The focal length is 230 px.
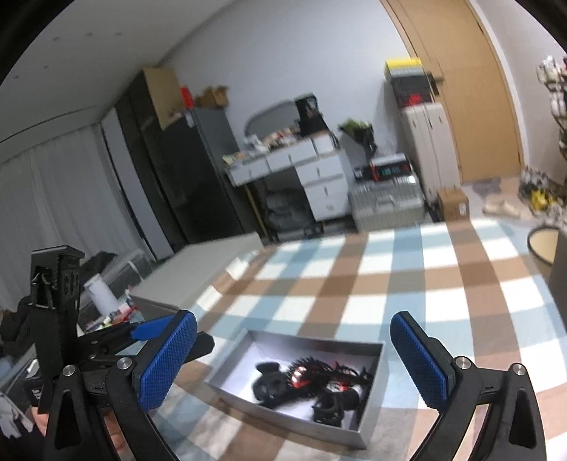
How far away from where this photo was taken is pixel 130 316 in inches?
32.53

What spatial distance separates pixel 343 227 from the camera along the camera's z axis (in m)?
1.77

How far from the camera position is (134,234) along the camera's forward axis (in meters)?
2.95

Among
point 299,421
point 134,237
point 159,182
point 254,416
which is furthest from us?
point 134,237

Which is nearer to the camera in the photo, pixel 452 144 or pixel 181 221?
pixel 452 144

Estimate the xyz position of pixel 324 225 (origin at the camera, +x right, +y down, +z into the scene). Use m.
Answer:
(0.335, -0.039, 1.873)

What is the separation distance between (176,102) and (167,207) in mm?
1253

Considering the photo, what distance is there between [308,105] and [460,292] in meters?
1.60

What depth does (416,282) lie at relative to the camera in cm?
32.8

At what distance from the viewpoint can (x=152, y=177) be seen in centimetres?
242.4

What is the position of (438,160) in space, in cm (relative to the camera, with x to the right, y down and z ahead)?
(100.8, -48.4, 124.0)

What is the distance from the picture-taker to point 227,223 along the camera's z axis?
2.18 m

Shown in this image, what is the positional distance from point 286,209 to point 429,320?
1861 millimetres

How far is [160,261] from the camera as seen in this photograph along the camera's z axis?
3012 millimetres

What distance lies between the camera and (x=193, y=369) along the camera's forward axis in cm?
32.7

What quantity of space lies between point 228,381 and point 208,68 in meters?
2.79

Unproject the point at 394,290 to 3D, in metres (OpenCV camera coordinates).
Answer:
(0.178, 0.095, 0.336)

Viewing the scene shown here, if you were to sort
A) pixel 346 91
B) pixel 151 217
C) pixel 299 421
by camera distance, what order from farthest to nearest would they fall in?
pixel 151 217, pixel 346 91, pixel 299 421

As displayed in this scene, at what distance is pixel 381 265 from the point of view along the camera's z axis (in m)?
0.41

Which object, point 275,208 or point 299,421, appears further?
point 275,208

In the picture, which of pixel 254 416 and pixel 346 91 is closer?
pixel 254 416

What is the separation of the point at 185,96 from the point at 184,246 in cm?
177.2

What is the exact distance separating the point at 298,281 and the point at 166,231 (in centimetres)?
275.2
